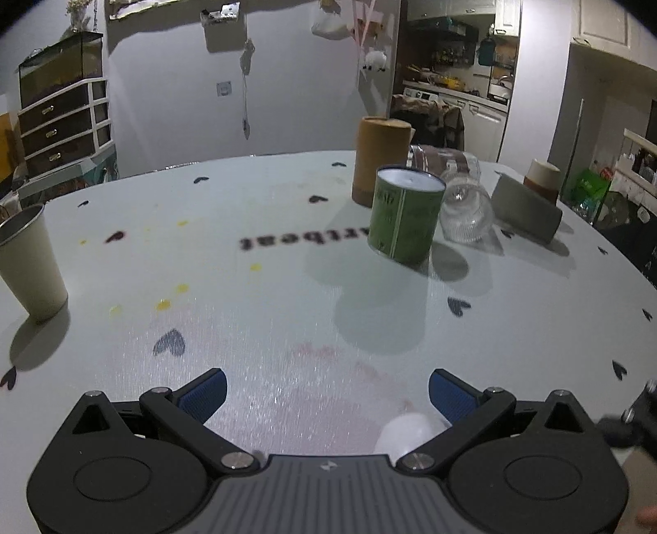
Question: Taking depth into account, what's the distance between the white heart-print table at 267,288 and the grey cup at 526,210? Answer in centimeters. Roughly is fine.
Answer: 38 centimeters

